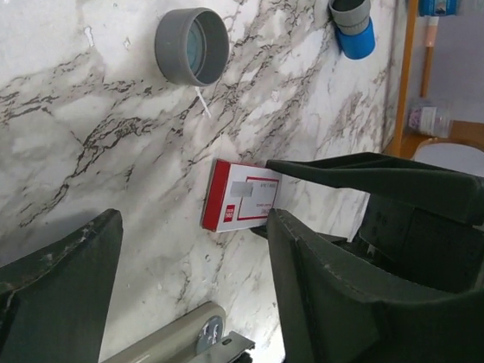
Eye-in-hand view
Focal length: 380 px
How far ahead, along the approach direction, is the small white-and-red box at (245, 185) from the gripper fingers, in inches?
about 2.2 in
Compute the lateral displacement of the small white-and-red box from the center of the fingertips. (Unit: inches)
right: 1.0 in
